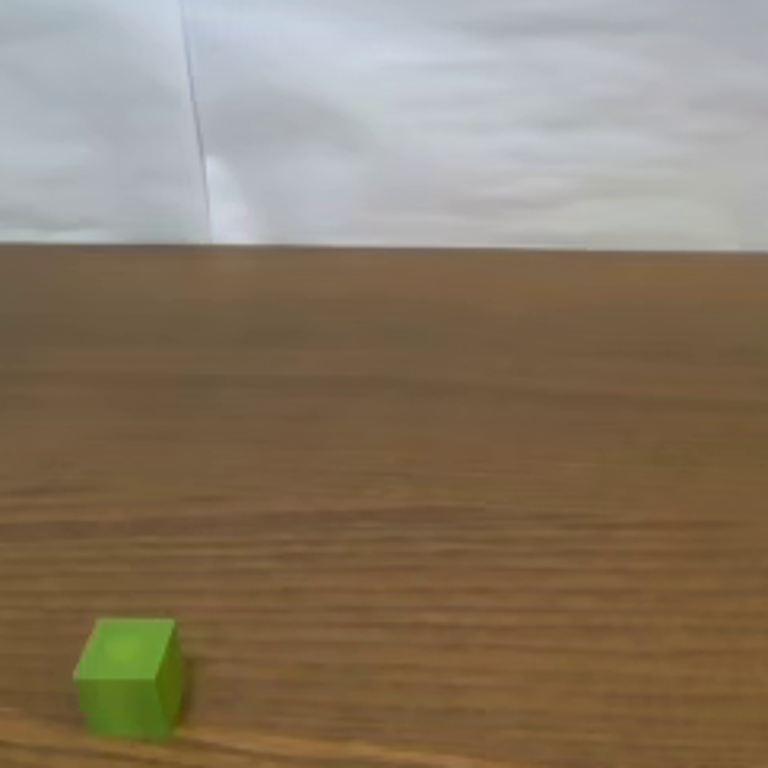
**Question:** Width of the green cube please.
**Answer:** Approximately 33 mm.

